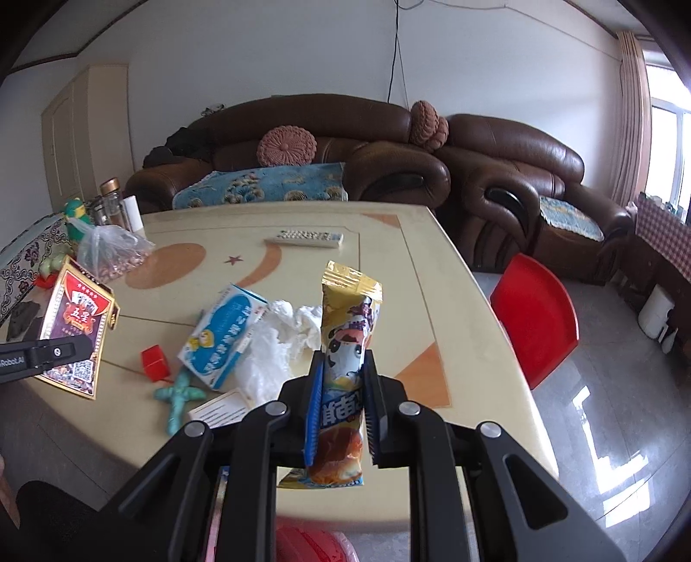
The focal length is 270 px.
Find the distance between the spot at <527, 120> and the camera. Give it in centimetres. around 142.0 centimetres
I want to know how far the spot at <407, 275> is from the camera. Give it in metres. around 0.456 metres
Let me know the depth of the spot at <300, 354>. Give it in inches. around 12.1 inches
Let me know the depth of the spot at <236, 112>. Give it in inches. around 57.6 inches
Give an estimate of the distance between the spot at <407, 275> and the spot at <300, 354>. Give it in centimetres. around 24.4 centimetres
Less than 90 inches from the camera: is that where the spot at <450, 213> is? yes
